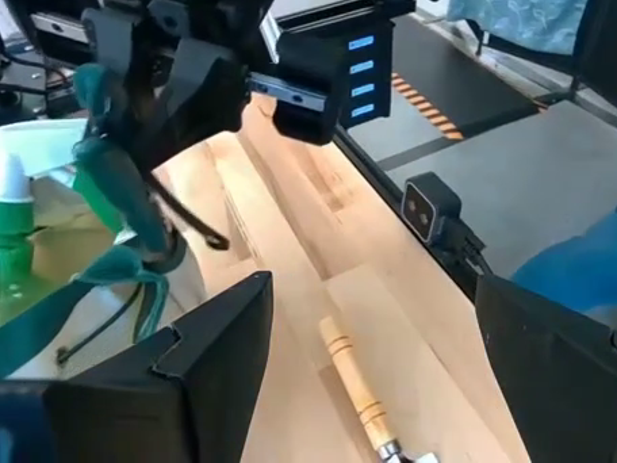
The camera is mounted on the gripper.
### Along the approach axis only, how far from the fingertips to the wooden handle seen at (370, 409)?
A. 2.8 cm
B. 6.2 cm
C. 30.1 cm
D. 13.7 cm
D

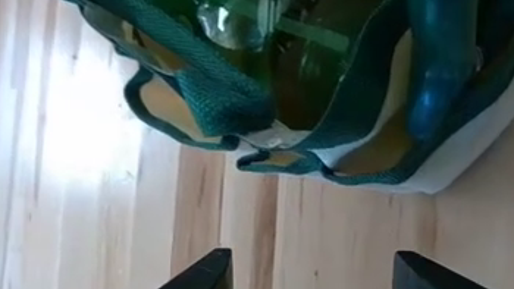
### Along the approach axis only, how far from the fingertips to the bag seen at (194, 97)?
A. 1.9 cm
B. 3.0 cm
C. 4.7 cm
C

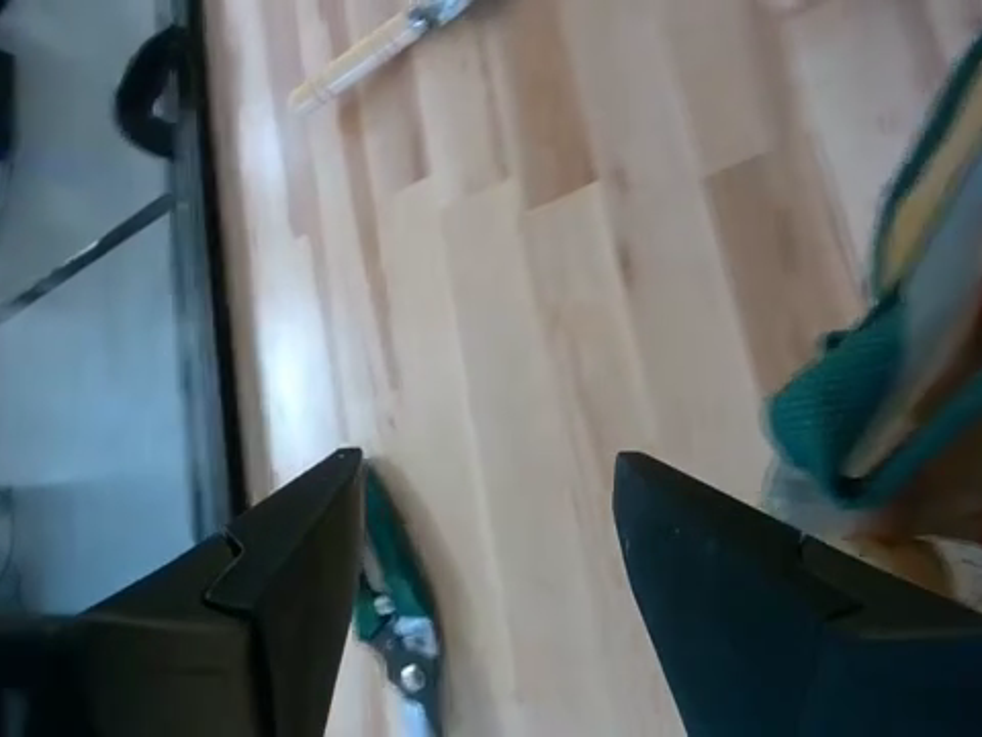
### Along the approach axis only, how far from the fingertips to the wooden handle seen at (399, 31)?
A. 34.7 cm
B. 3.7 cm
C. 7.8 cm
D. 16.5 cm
A

